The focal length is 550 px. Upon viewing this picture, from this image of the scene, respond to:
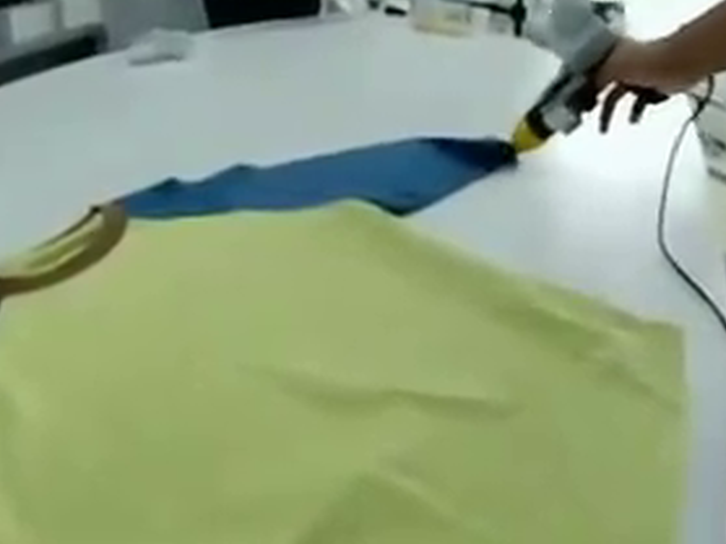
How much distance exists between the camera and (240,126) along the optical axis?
1.981ft

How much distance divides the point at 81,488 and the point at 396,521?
13.0cm

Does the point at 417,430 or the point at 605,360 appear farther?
the point at 605,360

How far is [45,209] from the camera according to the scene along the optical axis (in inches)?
16.09

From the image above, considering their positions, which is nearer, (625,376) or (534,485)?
(534,485)

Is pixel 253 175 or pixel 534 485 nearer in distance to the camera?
pixel 534 485

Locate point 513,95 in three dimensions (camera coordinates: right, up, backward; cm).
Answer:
(27.0, 31.0, -90.4)

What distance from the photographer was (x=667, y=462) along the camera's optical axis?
249mm

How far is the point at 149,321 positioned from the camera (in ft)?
0.949

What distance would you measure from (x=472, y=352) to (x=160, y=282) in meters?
0.189

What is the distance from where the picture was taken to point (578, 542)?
20.4 centimetres

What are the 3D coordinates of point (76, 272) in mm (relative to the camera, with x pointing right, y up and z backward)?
(-184, 5, -326)

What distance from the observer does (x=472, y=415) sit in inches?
10.18

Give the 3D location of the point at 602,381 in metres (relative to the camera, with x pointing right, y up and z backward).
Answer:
(0.140, -0.054, -0.293)

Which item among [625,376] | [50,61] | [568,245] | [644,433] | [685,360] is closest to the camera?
[644,433]

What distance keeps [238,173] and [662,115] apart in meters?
1.057

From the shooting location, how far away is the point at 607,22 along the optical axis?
0.471 meters

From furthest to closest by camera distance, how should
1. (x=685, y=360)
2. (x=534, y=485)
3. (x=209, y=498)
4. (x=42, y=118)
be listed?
(x=42, y=118)
(x=685, y=360)
(x=534, y=485)
(x=209, y=498)

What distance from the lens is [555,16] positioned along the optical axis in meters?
0.483

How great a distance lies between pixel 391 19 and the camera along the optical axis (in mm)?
1797

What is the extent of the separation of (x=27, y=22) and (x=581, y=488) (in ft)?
8.210

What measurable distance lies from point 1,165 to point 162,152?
0.187m

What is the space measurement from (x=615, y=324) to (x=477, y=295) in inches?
3.84
